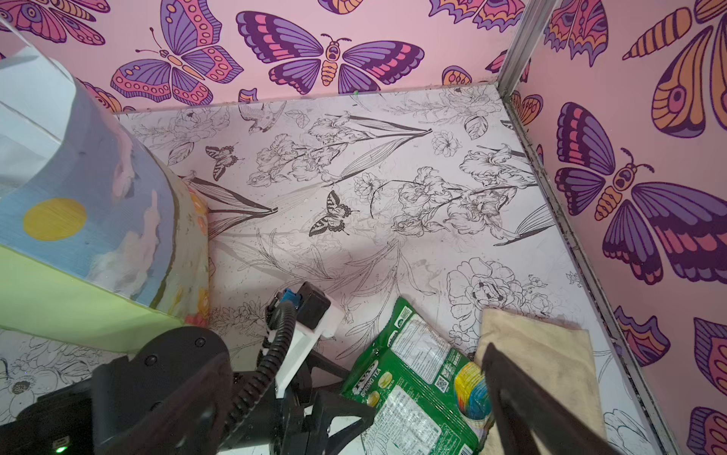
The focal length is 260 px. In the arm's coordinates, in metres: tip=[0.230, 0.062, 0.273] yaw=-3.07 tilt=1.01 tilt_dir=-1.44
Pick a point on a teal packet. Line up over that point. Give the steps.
Teal packet: at (412, 376)
Going straight down, the gripper lands at: (375, 382)
Gap right in the image: about 0.044 m
Gap up in the image: about 0.006 m
Image right, in the arm's axes = (cos(yaw), sin(yaw)) = (cos(-3.07), sin(-3.07)) = (-0.997, -0.072)
Image up, in the arm's axes = (-sin(yaw), cos(yaw)) = (0.072, -0.997)
Move = gap right * image right + gap up * image up = 0.044 * (-0.997, -0.072) + 0.006 * (0.072, -0.997) = (-0.043, -0.009) m
Target = tip + move = (0.230, 0.062) + (-0.043, -0.009) = (0.187, 0.053) m
Distance to move = sqrt((-0.043)^2 + (-0.009)^2) = 0.044 m
Lined up before the move (within 0.02 m)? 0.044 >= 0.02, so no
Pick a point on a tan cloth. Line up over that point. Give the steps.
Tan cloth: at (551, 351)
Going straight down, the gripper lands at: (375, 382)
Gap right in the image: about 0.217 m
Gap up in the image: about 0.034 m
Image right, in the arm's axes = (cos(yaw), sin(yaw)) = (cos(-3.07), sin(-3.07)) = (-0.997, -0.072)
Image up, in the arm's axes = (-sin(yaw), cos(yaw)) = (0.072, -0.997)
Move = gap right * image right + gap up * image up = 0.217 * (-0.997, -0.072) + 0.034 * (0.072, -0.997) = (-0.214, -0.050) m
Target = tip + move = (0.230, 0.062) + (-0.214, -0.050) = (0.016, 0.012) m
Distance to move = sqrt((-0.214)^2 + (-0.050)^2) = 0.220 m
Lined up before the move (within 0.02 m)? 0.220 >= 0.02, so no
